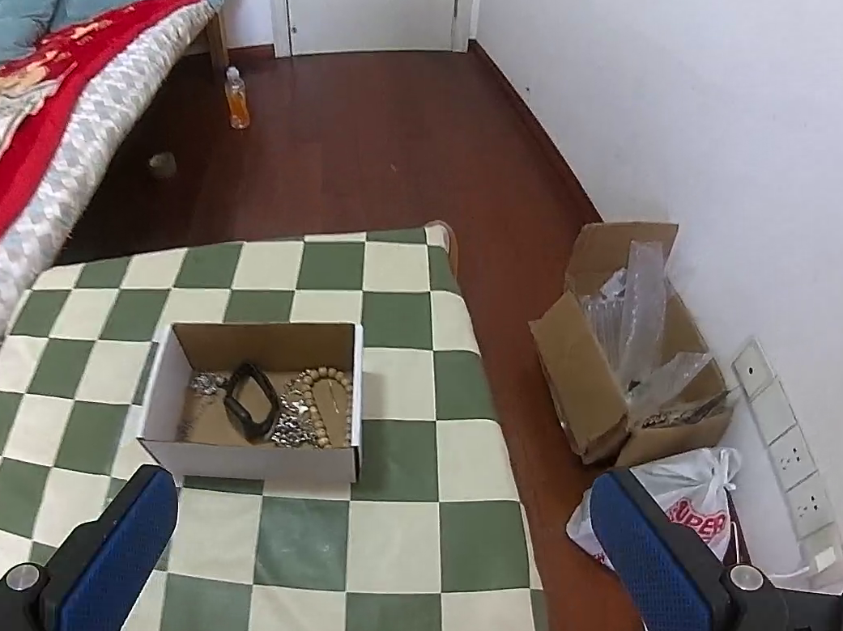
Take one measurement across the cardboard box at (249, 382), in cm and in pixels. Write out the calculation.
Physical span ≈ 13.9 cm
Opposite edges: (248, 479), (250, 324)
Span in pixels = √((250 - 248)² + (479 - 324)²) = 155 px
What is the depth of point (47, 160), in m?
0.737
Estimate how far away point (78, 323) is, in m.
0.528
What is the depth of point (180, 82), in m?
2.002
